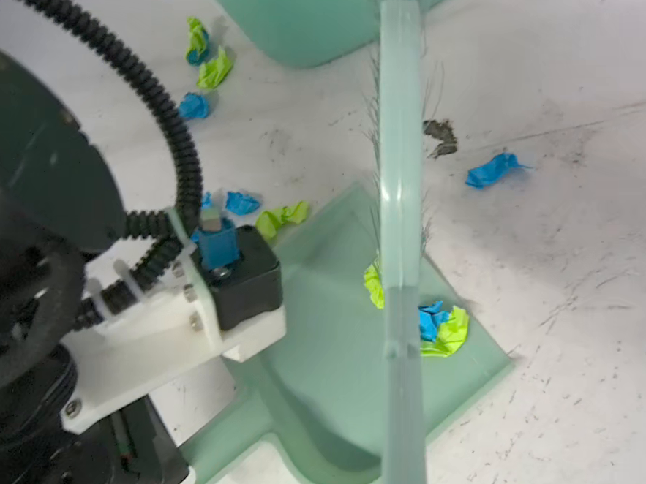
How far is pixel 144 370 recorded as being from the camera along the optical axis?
0.204 m

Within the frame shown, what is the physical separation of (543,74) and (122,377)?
0.285 m

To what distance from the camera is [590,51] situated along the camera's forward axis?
0.296 meters

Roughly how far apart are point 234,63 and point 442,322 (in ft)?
0.878

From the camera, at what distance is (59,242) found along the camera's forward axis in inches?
5.08

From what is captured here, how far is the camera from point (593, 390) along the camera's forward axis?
241 mm

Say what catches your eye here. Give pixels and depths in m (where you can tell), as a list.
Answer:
- pale green dustpan (321, 289): 0.325 m
- paper scraps (436, 327): 0.277 m
- brush (402, 130)

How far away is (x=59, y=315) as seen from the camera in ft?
0.433

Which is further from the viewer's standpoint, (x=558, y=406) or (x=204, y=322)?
(x=558, y=406)

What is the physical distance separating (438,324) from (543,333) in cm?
5.9

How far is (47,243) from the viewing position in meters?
0.126

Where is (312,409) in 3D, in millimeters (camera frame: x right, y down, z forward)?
(-4, 95, 302)

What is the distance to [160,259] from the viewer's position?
0.197m

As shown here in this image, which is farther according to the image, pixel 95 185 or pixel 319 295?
pixel 319 295

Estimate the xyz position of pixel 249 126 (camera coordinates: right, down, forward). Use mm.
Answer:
(-52, -82, 392)

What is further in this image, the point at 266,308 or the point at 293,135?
the point at 293,135

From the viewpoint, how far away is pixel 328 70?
378 mm

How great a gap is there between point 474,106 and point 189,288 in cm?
21.6
